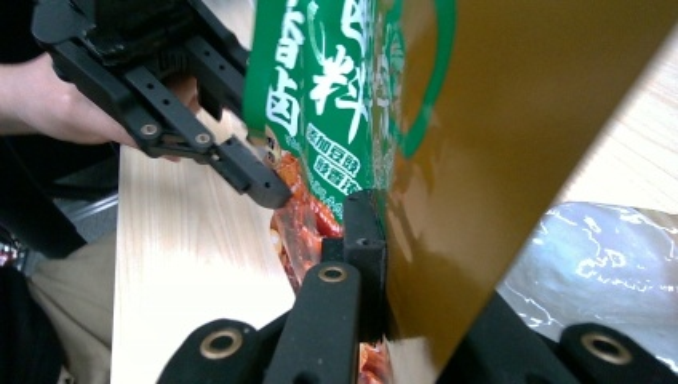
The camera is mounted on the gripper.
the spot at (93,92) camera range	6in
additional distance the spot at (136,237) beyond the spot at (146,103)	4in
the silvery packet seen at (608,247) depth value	6in
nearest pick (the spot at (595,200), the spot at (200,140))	the spot at (200,140)
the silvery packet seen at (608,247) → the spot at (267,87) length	6in
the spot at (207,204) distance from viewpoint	11in
